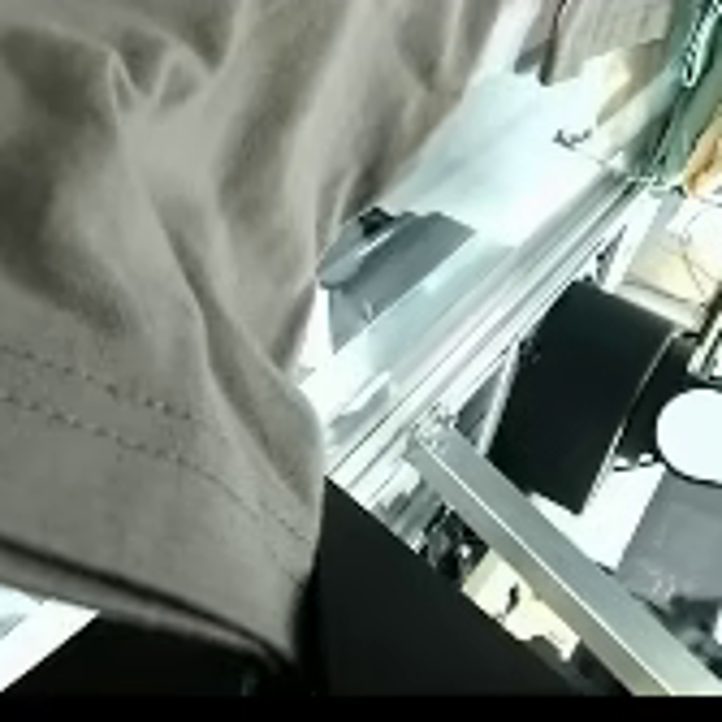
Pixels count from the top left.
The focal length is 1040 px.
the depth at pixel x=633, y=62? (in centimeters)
65.1cm.

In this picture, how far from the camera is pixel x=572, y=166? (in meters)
0.615m from the camera.

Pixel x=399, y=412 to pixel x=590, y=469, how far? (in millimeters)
Straight line: 178mm.

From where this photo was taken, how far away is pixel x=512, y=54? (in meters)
It's roughly 0.451m from the lens.

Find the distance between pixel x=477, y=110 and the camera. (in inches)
Somewhere near 18.0in.

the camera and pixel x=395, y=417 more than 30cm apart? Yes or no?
yes

